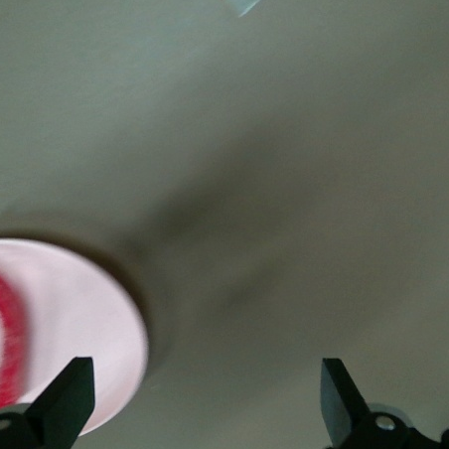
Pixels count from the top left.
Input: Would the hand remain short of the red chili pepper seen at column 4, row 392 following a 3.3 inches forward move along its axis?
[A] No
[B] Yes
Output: B
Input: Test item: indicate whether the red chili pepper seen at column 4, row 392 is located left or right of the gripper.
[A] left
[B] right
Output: A
